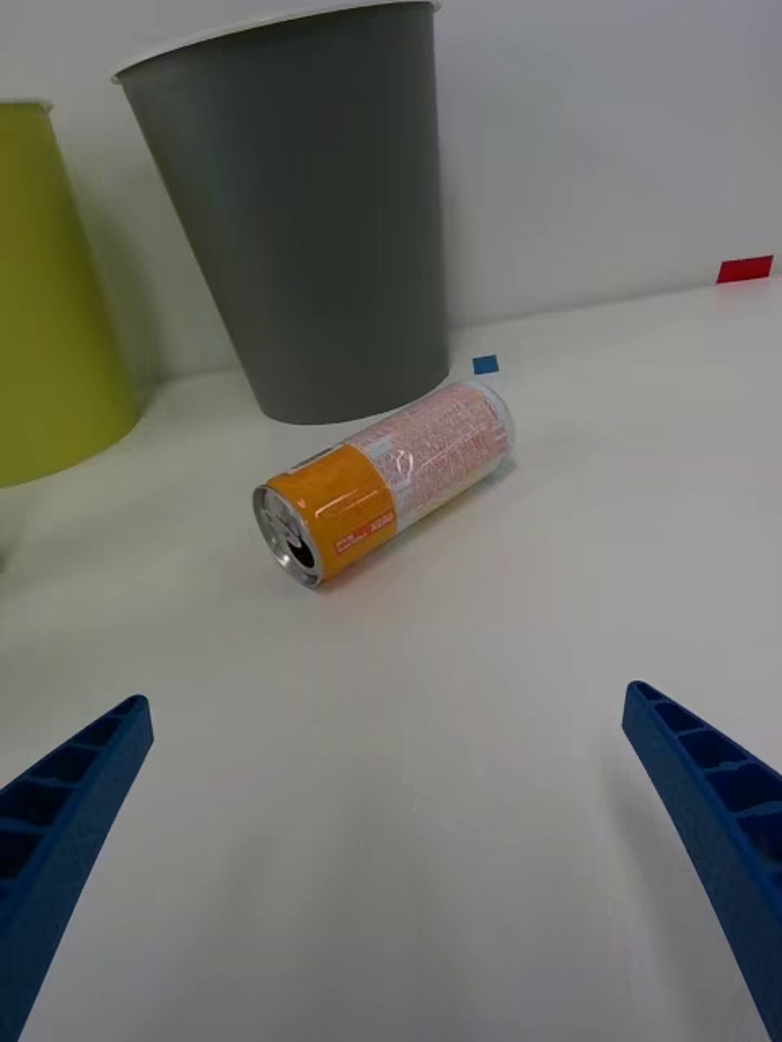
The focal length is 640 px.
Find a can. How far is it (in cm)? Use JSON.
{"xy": [318, 518], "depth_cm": 27.1}
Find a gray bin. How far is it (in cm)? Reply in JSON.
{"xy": [310, 189], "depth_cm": 36.6}
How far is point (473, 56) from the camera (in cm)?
48.1
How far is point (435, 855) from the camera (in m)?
0.18
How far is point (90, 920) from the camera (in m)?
0.18
